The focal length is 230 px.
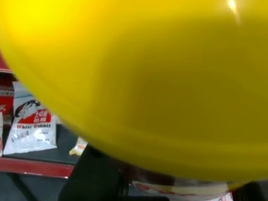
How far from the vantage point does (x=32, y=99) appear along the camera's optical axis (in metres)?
0.705

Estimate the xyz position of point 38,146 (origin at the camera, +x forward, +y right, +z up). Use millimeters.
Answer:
(657, -258, -126)

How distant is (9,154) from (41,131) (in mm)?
101

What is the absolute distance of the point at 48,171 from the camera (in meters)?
0.661

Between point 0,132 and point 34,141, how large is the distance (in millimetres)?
99

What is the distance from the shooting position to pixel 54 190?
38.71 inches

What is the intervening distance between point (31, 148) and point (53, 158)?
0.217 feet

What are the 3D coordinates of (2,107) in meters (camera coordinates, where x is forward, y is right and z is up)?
(0.692, -0.371, -0.019)

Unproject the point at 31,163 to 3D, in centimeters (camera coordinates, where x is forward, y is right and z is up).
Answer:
(65.1, -27.4, -17.0)

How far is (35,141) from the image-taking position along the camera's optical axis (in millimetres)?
660

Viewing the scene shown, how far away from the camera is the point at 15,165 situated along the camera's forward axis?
66.2 cm

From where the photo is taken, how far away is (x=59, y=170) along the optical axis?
2.143 ft

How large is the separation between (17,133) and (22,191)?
1.465 feet

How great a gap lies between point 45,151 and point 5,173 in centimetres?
49.8

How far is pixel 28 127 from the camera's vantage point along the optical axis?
669mm

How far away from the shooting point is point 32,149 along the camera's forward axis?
655mm

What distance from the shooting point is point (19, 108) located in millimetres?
690
